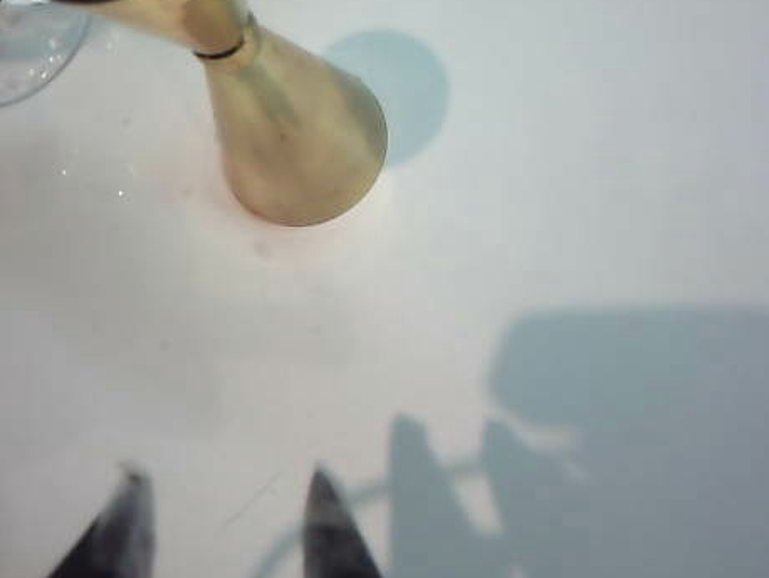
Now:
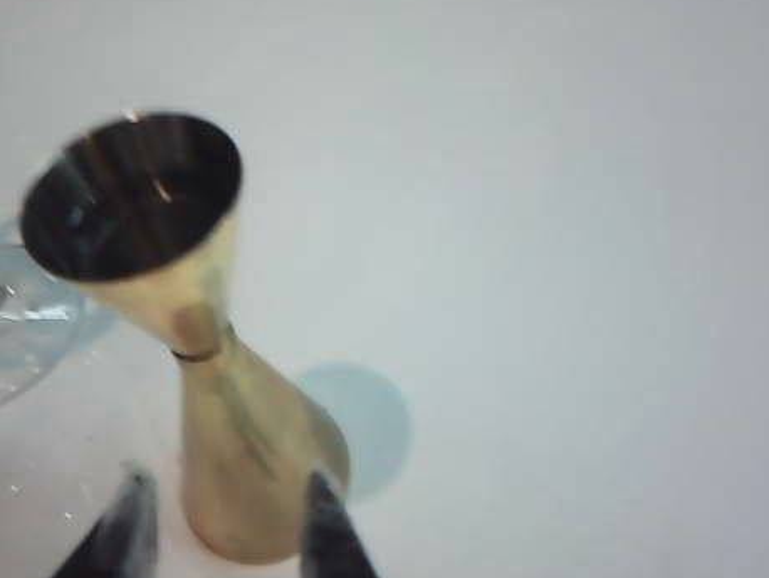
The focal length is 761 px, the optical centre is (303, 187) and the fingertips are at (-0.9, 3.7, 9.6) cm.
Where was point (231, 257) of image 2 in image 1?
out of view
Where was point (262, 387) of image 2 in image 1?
[291, 74]
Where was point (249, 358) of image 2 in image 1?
[275, 46]
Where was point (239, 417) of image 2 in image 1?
[269, 107]
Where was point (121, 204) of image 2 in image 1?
out of view
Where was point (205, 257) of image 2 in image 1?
out of view
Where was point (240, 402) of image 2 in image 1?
[270, 92]
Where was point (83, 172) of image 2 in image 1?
out of view
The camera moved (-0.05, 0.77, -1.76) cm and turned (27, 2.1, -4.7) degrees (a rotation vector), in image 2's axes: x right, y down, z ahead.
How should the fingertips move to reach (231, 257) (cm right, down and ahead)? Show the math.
Same point in image 1: out of view, so can't triangulate
Estimated depth ≈ 15.0 cm
Right of the camera = (x - centre x) · depth / focal length = (231 - 303) · 15.0 / 761 = -1.4 cm
Down from the camera = (y - centre y) · depth / focal length = (257 - 187) · 15.0 / 761 = 1.4 cm
From the fingertips = (right, down, depth) - fingertips = (-1.4, 1.4, 15.0) - (-0.9, 3.7, 9.6) = (-0.5, -2.3, 5.4) cm
Between the fingers? no
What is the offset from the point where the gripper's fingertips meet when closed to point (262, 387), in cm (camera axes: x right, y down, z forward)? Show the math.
Same point in image 1: (291, 74)
Lens distortion: small
Corrected for the turn = (291, 74) rotated by (-27, -2.1, 4.7) degrees = (256, 440)
Shift in y = 440 - 387 = 53 px
Pixels from centre = 440 - 187 = 253 px
Depth = (focal length · move down - pixels from centre · move ahead) / shift = (761 · 0.77 - 253 · (-1.76)) / 53 = (585.97 - (-445.28)) / 53 = 1031.25 / 53 = 19.5 cm
Right of the camera = (x - centre x) · depth / focal length = (262 - 303) · 19.5 / 761 = -1.1 cm
Down from the camera = (y - centre y) · depth / focal length = (387 - 187) · 19.5 / 761 = 5.1 cm
From the fingertips = (right, down, depth) - fingertips = (-1.1, 5.1, 19.5) - (-0.9, 3.7, 9.6) = (-0.2, 1.4, 9.9) cm
Between the fingers? no
